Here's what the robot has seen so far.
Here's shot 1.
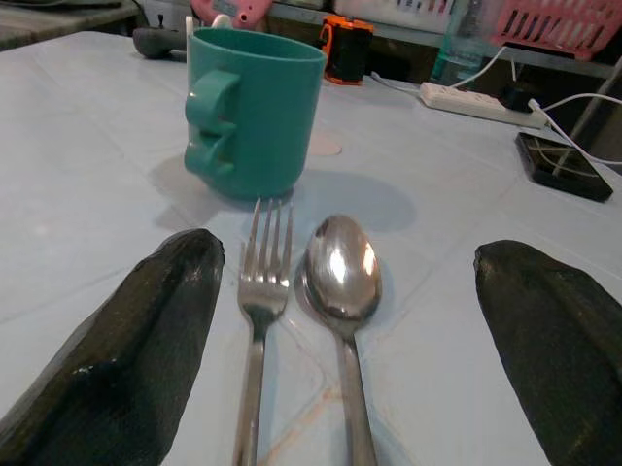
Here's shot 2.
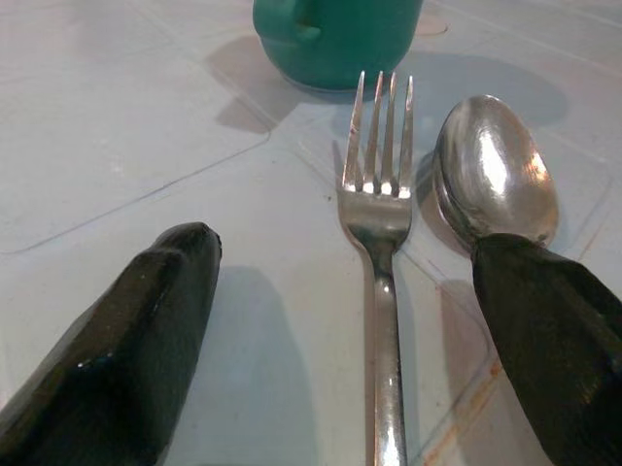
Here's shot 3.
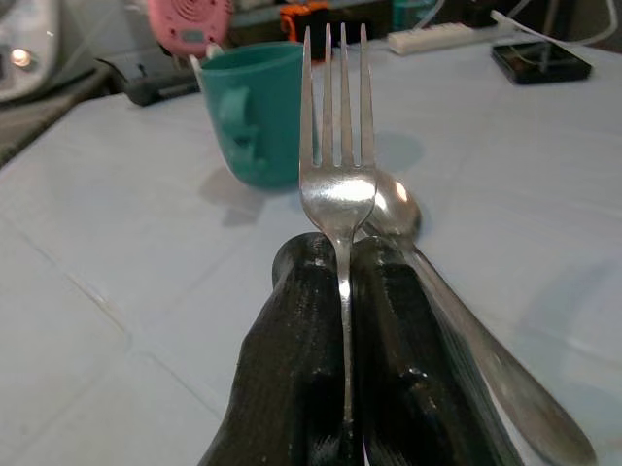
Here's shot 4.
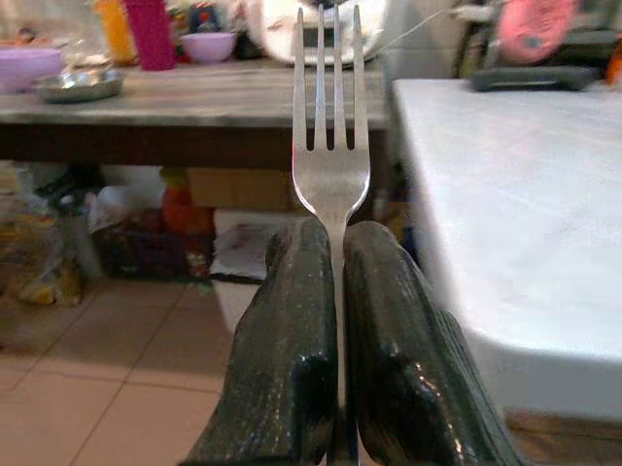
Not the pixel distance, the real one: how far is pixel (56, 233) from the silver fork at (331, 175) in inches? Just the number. 51.0
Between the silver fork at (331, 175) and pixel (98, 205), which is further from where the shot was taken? pixel (98, 205)
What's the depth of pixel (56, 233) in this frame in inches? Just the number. 45.7
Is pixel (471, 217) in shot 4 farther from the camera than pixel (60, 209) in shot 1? Yes
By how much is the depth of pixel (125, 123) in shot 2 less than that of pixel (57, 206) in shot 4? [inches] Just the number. 41.6
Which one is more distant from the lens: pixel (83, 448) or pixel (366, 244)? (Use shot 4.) pixel (83, 448)
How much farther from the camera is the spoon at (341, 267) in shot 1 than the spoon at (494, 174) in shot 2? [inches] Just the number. 2.9
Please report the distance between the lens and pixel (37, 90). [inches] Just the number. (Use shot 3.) 29.2
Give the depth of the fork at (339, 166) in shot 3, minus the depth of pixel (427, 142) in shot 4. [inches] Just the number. -12.9
